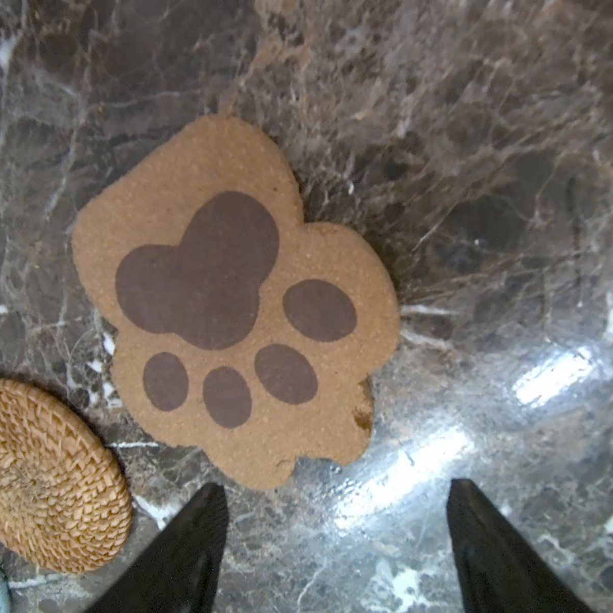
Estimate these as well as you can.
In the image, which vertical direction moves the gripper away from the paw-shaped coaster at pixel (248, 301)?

down

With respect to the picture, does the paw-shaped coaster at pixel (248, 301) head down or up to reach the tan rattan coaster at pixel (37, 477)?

down

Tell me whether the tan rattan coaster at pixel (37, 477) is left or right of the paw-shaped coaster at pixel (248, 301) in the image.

left

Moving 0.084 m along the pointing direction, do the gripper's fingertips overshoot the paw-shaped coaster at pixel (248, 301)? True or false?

true

